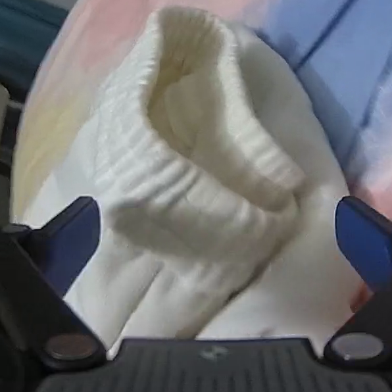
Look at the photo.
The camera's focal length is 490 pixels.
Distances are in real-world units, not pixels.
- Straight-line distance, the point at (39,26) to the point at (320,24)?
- 5.9 ft.
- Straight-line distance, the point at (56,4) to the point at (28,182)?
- 4.6 ft.
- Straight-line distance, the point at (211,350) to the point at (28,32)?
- 6.6 ft.
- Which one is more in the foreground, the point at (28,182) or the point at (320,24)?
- The point at (320,24).
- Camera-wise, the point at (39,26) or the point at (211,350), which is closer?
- The point at (211,350).
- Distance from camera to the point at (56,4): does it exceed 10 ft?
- Nope.
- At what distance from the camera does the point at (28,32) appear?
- 6.0 ft.
